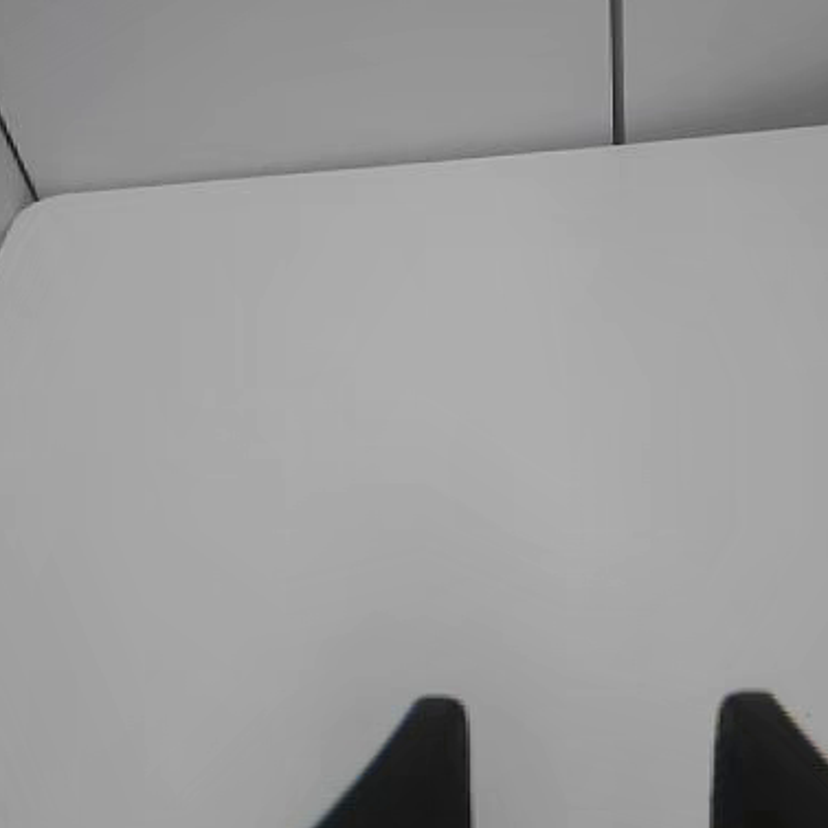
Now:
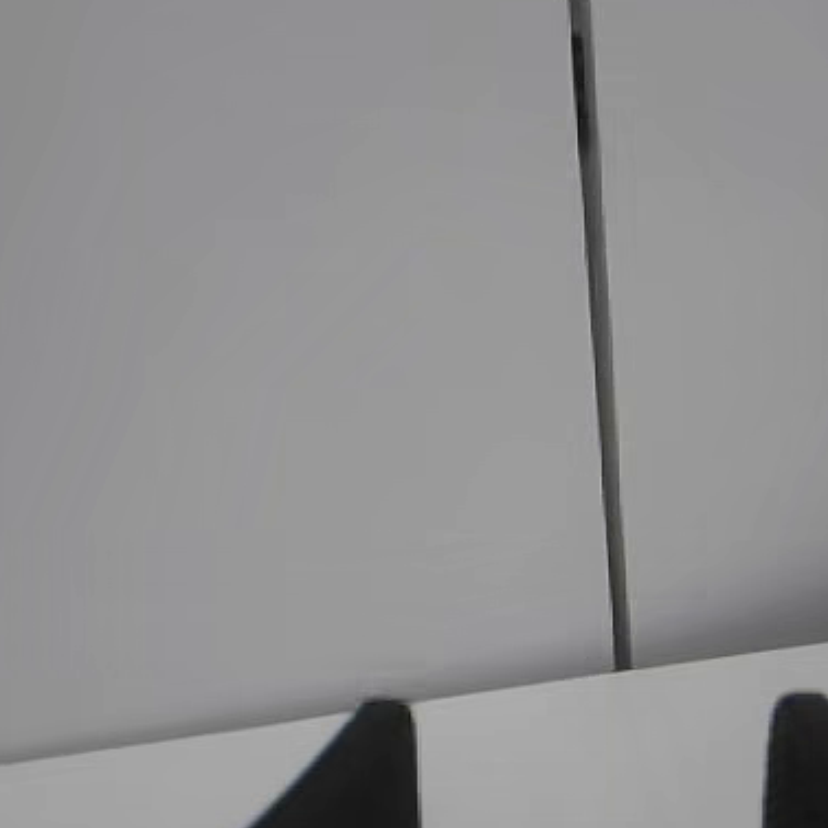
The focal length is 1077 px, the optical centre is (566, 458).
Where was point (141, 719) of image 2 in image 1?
[292, 158]
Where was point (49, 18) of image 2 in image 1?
out of view
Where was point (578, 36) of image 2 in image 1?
out of view
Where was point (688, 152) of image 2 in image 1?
out of view
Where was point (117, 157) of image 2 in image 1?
out of view
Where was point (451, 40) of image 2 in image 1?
out of view
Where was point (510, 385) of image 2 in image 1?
out of view
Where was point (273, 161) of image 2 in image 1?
out of view
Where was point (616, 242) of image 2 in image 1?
out of view
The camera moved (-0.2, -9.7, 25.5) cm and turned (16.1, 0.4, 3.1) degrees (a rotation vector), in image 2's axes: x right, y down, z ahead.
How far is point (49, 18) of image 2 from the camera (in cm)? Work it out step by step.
Match in image 1: out of view, so can't triangulate
Depth ≈ 35.9 cm
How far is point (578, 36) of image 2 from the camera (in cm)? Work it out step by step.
Match in image 1: out of view, so can't triangulate
Depth ≈ 39.4 cm
